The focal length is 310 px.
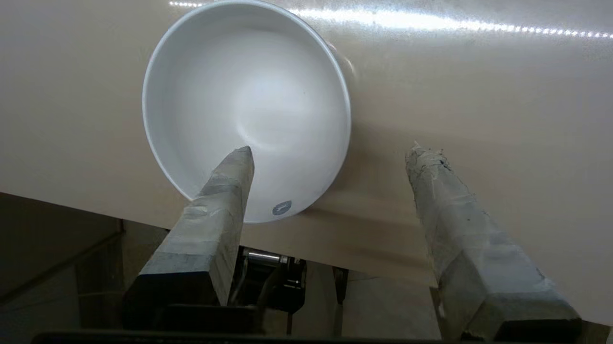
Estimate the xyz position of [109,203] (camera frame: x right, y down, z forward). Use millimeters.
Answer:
(-172, 27, 270)

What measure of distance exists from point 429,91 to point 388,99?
0.084 feet

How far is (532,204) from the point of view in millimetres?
204

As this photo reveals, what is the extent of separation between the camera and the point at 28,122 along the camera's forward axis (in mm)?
262

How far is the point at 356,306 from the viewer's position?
1322 mm

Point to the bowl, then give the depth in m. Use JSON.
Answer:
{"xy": [248, 96], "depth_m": 0.211}

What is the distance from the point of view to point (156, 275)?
7.1 centimetres

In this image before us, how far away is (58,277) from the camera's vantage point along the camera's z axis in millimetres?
1182

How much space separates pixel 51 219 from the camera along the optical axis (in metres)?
1.11

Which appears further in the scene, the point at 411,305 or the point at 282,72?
the point at 411,305

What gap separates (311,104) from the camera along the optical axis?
21.3 cm

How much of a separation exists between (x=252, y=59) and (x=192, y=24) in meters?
0.05

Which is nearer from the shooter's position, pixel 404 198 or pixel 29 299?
pixel 404 198

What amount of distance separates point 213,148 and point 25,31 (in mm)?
185

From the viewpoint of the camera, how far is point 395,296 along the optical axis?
1.27m

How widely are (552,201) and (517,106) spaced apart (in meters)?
0.07

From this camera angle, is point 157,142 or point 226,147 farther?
point 226,147

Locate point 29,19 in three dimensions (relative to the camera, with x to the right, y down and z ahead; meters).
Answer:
(-0.210, -0.116, 0.235)
